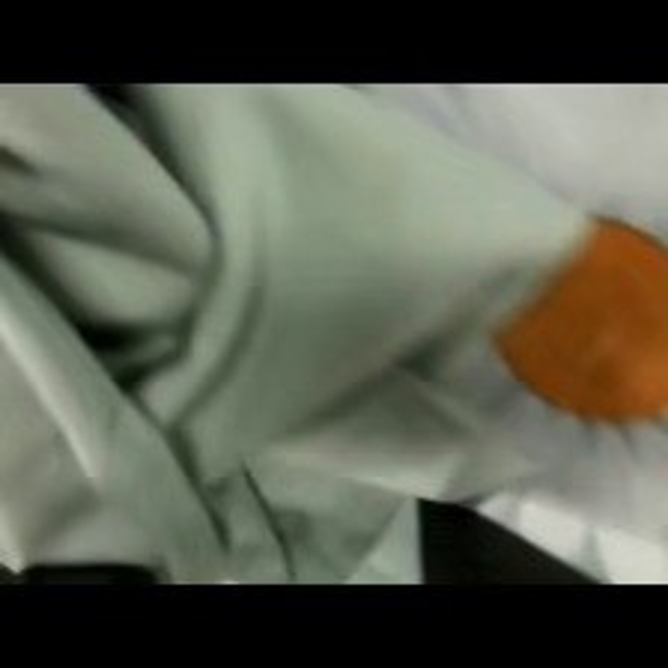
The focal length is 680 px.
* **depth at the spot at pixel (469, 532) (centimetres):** 15.6
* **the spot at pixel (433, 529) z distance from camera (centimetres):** 15.9
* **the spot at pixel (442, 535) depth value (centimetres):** 15.5
